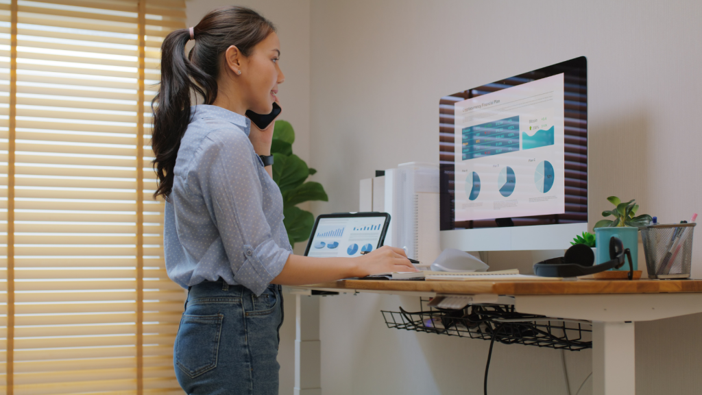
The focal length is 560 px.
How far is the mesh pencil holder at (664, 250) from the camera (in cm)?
102.4
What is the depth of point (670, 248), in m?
1.023
